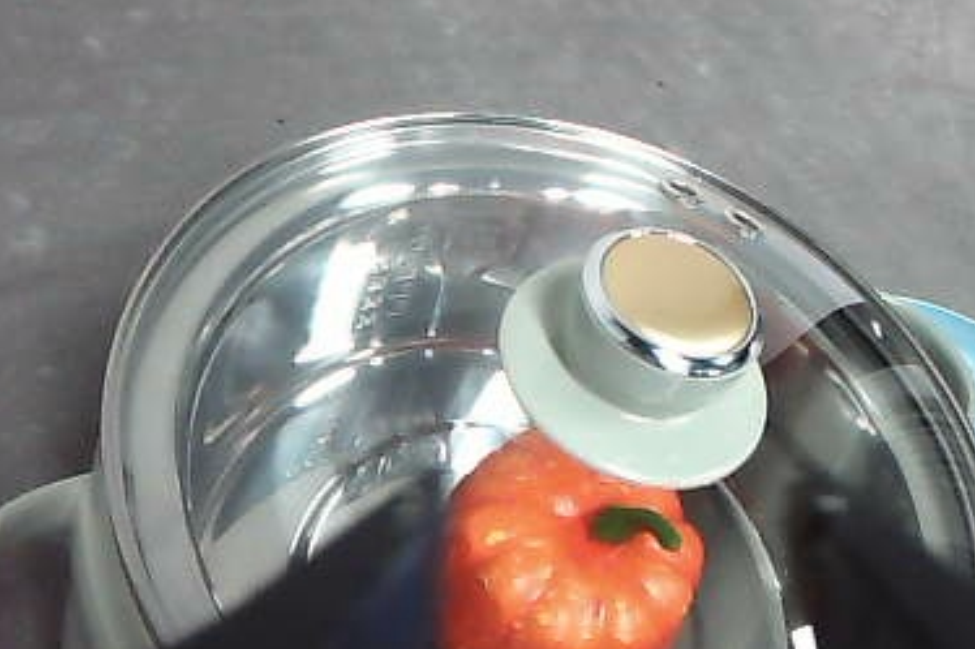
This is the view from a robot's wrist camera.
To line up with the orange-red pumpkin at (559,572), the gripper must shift left.
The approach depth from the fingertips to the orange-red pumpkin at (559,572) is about 155 millimetres.
